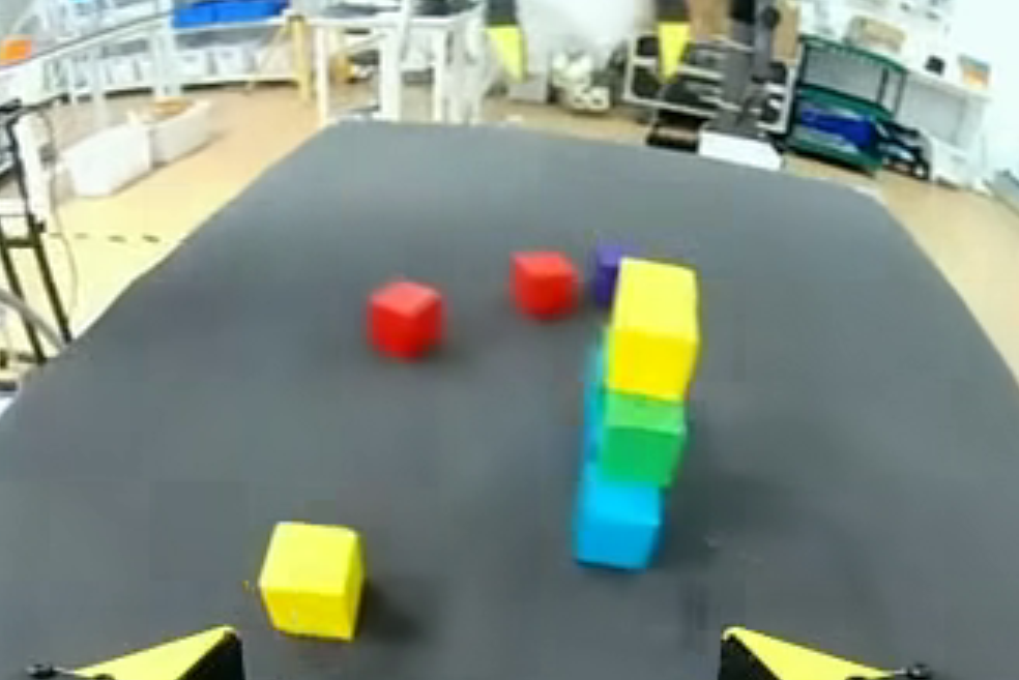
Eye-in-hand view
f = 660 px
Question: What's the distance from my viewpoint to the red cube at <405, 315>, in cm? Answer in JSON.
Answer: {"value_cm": 35.5}

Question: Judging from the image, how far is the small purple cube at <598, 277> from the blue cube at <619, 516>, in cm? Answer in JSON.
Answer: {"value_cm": 22.2}

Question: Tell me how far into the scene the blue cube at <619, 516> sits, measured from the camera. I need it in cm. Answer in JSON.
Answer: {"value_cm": 25.1}

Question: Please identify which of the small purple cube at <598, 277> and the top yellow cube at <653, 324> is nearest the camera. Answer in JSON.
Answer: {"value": "top yellow cube"}

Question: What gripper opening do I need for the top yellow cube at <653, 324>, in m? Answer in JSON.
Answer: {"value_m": 0.032}

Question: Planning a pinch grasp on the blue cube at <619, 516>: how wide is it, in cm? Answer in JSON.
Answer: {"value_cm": 3.4}

